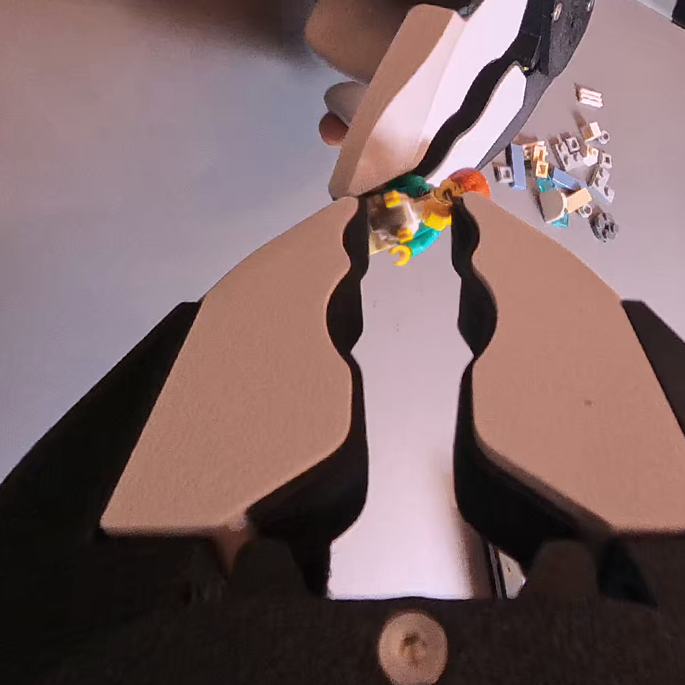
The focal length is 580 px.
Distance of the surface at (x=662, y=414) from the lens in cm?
7.3 cm.

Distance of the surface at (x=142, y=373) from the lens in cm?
8.8 cm.

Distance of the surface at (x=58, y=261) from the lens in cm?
20.7 cm.

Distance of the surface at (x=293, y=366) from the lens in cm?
8.6 cm.

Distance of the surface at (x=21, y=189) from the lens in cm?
20.4 cm.

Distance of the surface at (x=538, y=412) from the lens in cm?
7.6 cm.

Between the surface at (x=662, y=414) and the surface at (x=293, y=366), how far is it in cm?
5.0 cm.

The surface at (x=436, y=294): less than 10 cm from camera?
No.

